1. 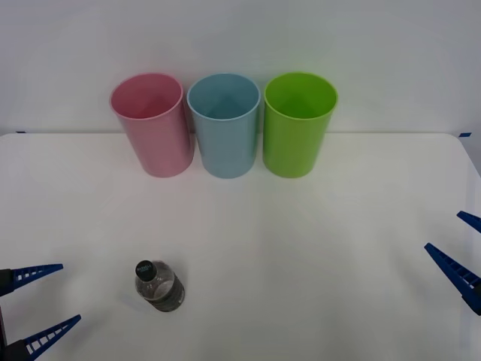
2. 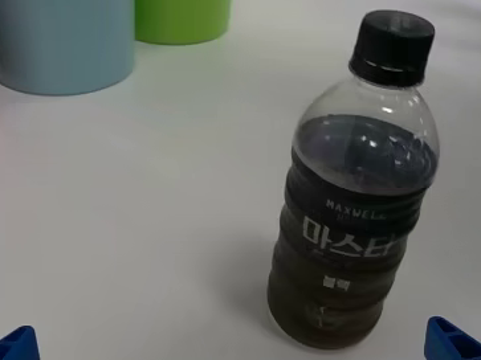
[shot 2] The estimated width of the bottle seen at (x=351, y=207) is 6.3 cm.
